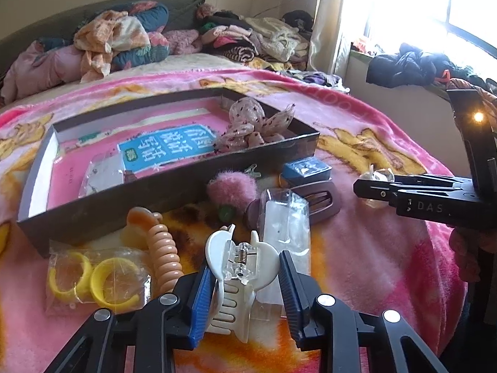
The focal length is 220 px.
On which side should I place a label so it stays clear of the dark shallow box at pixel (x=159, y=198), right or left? right
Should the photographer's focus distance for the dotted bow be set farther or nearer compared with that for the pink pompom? farther
